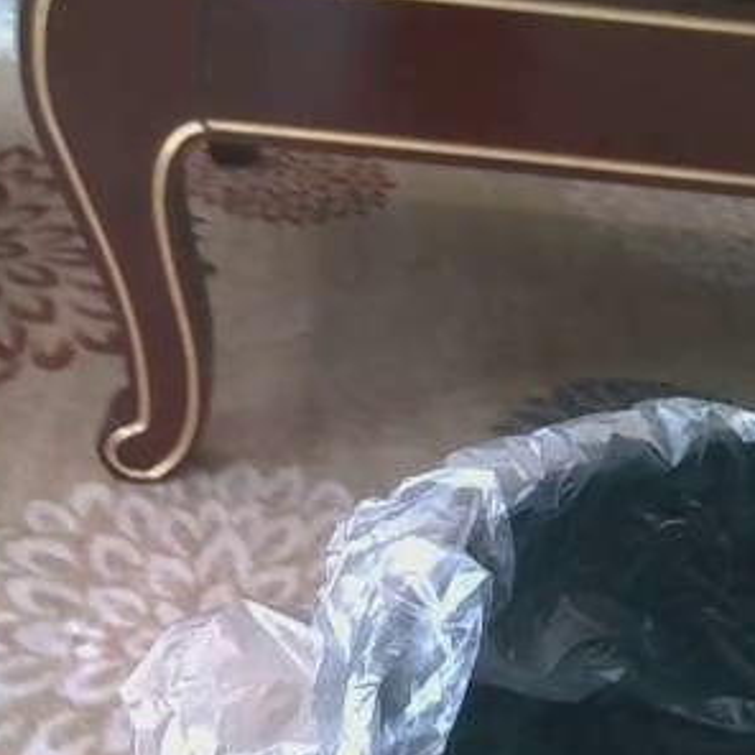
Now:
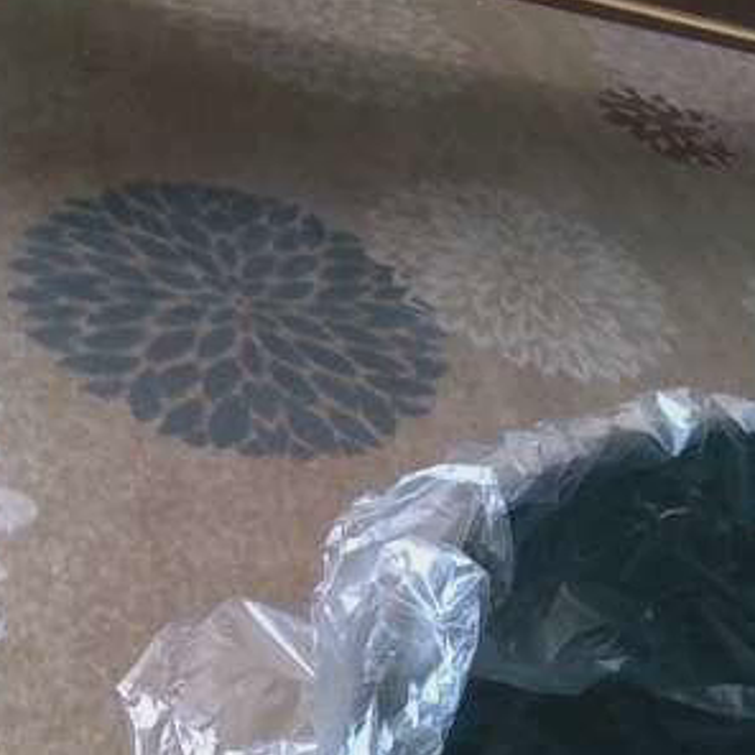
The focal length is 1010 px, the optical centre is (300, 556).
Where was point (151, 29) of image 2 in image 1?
[582, 239]
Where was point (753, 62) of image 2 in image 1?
out of view
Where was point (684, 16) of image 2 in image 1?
out of view
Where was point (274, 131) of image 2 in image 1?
[703, 326]
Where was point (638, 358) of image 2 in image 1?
out of view
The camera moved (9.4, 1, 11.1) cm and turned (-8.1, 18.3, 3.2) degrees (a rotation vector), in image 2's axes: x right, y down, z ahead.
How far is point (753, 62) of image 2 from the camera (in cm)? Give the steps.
In image 1: out of view, so can't triangulate
Depth by eye ≈ 173.4 cm
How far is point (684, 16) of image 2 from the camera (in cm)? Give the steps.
In image 1: out of view, so can't triangulate
Depth by eye ≈ 67.8 cm
